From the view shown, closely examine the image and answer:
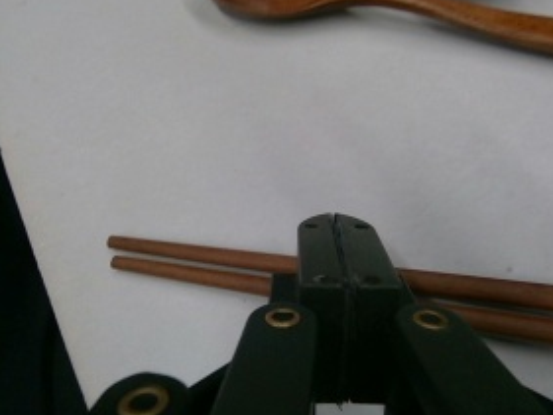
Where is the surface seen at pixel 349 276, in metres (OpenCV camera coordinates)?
(0.013, 0.012, 0.077)

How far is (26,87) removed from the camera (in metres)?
0.186

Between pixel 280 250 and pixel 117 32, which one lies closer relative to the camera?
pixel 280 250

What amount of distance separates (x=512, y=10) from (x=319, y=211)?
0.119 meters

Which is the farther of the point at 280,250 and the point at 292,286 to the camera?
the point at 280,250

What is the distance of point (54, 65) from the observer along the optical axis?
191 mm

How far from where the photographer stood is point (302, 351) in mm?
61

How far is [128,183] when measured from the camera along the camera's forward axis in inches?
6.05

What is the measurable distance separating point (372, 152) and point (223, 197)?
0.175ft

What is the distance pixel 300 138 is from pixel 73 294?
0.091 meters

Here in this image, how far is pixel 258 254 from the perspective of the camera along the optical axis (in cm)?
13.0

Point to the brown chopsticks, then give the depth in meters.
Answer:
[524,301], 0.113 meters

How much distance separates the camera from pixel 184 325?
12.6cm

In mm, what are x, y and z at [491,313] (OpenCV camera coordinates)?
(58, 29, 114)

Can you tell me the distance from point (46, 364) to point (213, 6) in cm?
18.0

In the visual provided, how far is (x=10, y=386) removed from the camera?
0.193 metres

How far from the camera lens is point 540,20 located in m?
0.154

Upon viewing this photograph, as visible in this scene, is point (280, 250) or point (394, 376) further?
point (280, 250)
